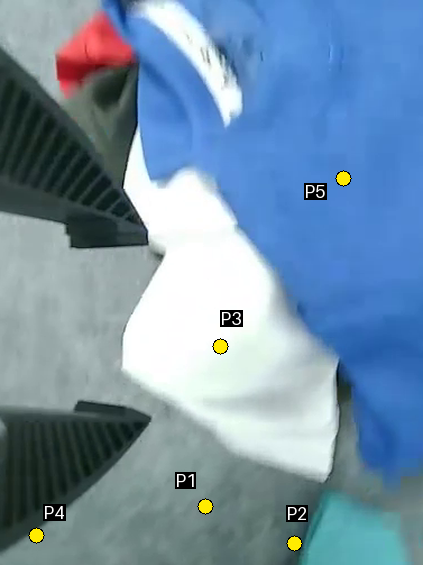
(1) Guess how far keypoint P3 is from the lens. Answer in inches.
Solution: roughly 8.4 in
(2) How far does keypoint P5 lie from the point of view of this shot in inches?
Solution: roughly 6.5 in
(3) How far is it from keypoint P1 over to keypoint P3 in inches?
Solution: roughly 4.3 in
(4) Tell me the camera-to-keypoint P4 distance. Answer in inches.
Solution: roughly 10.6 in
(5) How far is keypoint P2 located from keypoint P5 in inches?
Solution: roughly 7.9 in
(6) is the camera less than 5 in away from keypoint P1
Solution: no
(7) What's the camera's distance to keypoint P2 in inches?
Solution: roughly 10.6 in
